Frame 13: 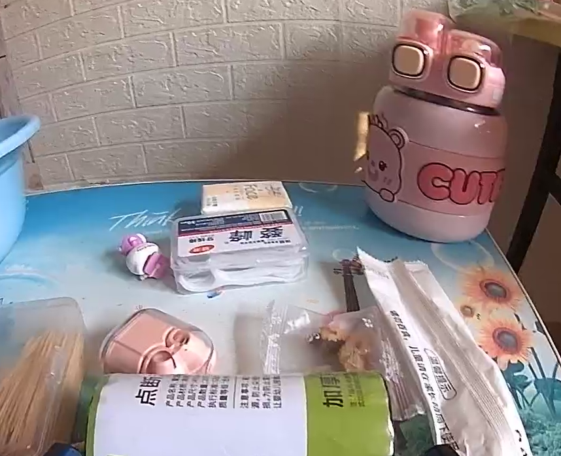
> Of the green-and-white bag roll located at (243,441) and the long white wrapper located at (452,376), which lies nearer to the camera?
the green-and-white bag roll
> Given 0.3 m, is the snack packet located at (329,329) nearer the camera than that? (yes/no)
yes
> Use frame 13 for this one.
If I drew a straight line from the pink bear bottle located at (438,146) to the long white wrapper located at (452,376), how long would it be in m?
0.146 m
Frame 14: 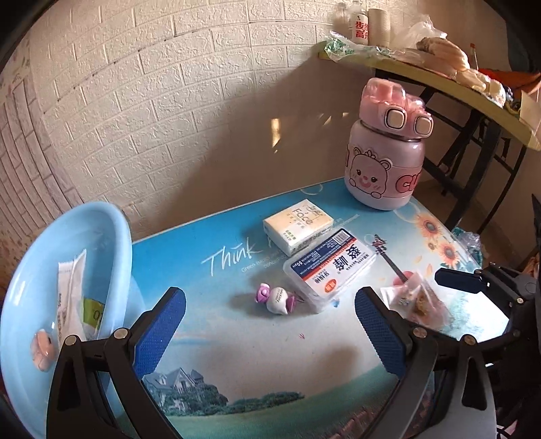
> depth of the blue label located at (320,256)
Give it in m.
0.180 m
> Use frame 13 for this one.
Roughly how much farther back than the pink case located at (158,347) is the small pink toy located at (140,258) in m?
0.079 m
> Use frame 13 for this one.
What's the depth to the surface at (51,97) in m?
0.742 m
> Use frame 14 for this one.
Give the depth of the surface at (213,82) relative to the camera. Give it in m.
0.447 m
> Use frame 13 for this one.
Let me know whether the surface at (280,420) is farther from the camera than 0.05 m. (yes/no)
yes
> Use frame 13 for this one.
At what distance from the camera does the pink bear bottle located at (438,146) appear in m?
0.241 m
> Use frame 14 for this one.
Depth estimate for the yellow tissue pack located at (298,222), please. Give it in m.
0.215 m
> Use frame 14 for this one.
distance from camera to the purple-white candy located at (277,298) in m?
0.163 m
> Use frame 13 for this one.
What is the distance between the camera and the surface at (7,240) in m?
0.259 m
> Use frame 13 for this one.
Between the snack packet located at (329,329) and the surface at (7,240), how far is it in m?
0.247 m
